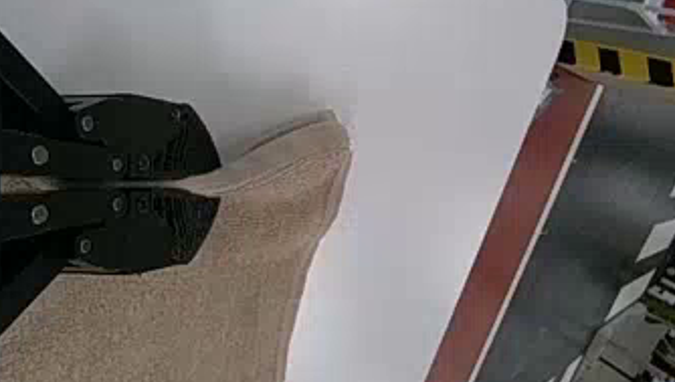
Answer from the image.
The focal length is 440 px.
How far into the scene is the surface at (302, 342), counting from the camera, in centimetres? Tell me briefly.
The surface at (302, 342) sits 33.1 cm from the camera.
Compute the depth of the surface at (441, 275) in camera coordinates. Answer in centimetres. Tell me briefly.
The surface at (441, 275) sits 42.2 cm from the camera.
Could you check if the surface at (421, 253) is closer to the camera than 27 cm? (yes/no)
no
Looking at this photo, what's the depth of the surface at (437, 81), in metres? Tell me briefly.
The range from the camera to the surface at (437, 81) is 0.302 m.
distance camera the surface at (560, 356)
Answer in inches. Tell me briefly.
The surface at (560, 356) has a depth from the camera of 182.9 in.
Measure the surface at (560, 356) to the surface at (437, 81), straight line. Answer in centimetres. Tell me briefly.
The surface at (437, 81) lies at a distance from the surface at (560, 356) of about 530.3 cm.
